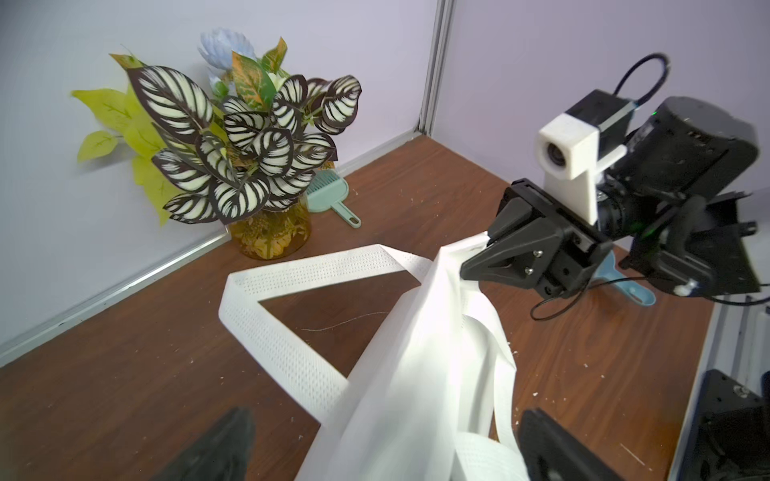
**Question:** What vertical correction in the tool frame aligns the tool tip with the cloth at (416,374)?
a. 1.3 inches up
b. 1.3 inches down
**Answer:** b

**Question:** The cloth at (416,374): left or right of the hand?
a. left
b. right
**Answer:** b

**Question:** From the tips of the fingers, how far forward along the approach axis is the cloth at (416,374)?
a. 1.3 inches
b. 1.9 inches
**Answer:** b

